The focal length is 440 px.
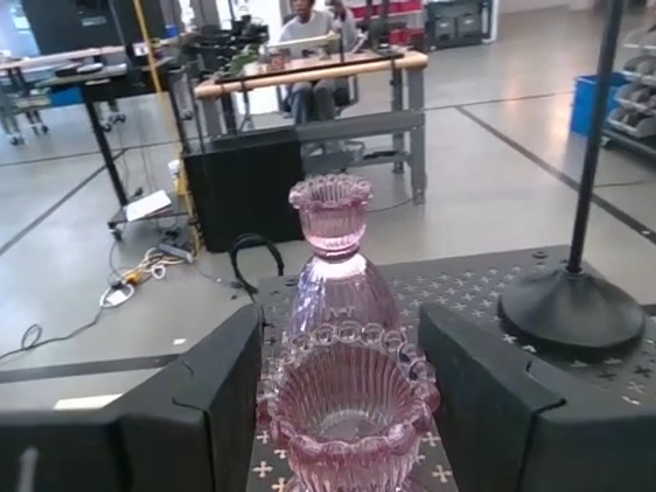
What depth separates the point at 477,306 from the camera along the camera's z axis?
269mm

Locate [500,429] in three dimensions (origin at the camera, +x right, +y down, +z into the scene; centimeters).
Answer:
(2.7, 2.9, 7.0)

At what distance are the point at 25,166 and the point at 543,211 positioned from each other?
4.876 m

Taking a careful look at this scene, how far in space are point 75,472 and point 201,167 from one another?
2.253m

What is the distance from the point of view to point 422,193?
2.798 meters

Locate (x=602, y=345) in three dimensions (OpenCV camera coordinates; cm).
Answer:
(13.2, 4.8, 22.0)

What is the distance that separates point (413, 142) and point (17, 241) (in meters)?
2.707

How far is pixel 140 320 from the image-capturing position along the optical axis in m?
1.973

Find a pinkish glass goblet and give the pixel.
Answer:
(349, 397)

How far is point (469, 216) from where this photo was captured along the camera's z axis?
253.4 centimetres

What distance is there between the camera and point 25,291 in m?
2.307

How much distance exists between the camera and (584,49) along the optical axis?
17.598 ft

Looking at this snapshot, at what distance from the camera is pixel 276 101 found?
3.630 meters

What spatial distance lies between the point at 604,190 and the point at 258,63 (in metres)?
2.120

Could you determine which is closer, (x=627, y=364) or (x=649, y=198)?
(x=627, y=364)

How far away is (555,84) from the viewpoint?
4.746m

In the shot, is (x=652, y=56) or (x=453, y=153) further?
(x=453, y=153)

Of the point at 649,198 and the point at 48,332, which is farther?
the point at 649,198
